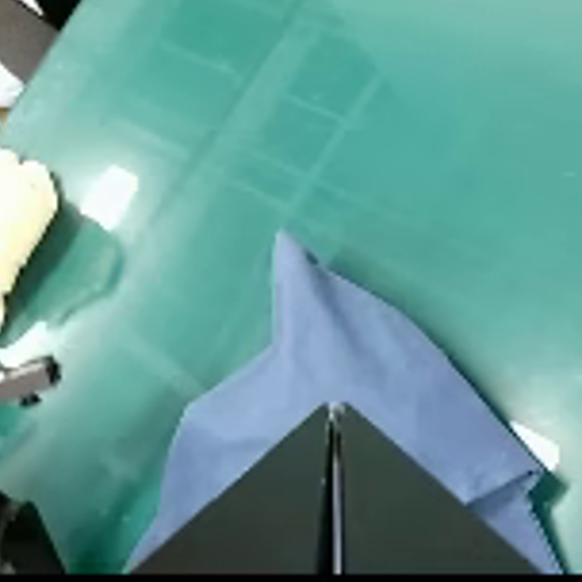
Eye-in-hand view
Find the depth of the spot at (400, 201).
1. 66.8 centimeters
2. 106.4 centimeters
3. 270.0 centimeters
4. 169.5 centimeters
1
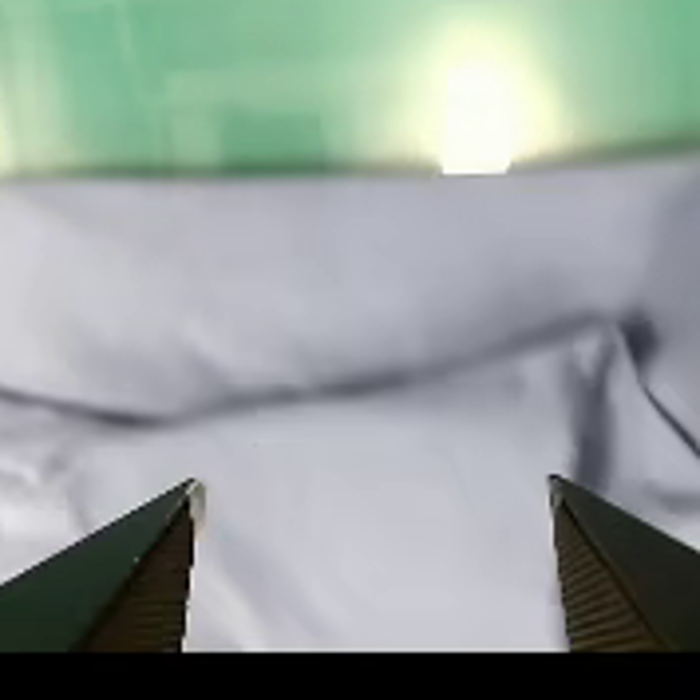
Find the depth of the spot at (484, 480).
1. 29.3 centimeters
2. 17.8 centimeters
1
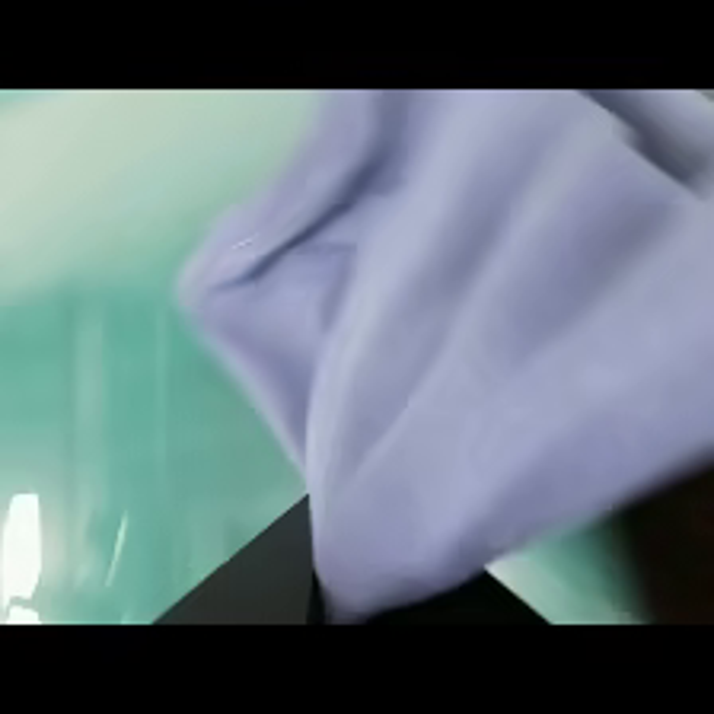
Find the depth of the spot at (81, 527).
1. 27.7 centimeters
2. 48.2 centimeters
2
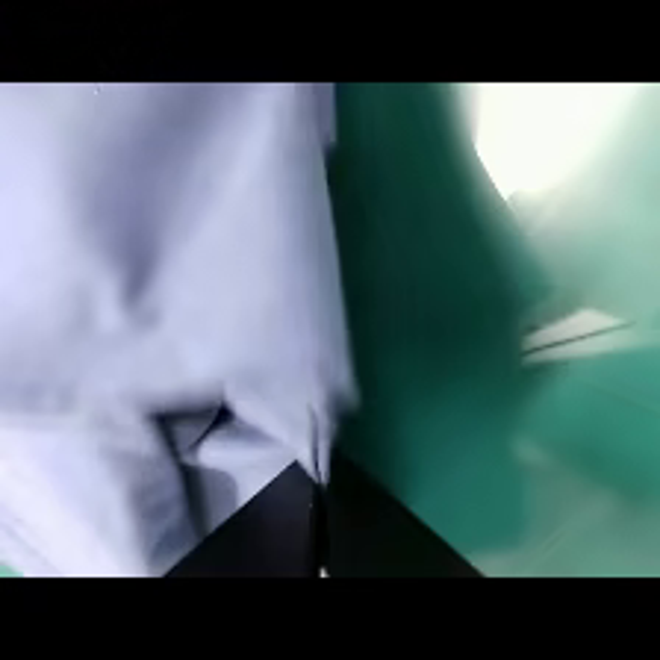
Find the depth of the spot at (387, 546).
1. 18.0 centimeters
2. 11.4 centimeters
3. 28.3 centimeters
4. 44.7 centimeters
2
